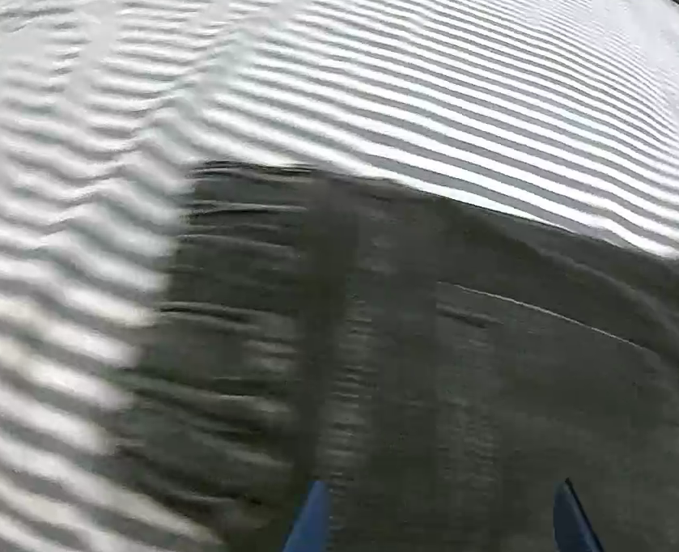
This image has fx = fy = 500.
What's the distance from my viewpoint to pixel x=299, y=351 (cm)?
18.5

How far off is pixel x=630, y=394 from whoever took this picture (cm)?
19.7

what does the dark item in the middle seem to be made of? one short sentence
It seems to be made of fabric.

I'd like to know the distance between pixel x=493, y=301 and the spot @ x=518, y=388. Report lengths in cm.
4.2

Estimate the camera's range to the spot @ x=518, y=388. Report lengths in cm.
18.9

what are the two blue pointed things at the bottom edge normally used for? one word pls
Gripping

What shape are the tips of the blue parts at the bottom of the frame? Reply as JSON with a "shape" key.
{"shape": "pointed"}

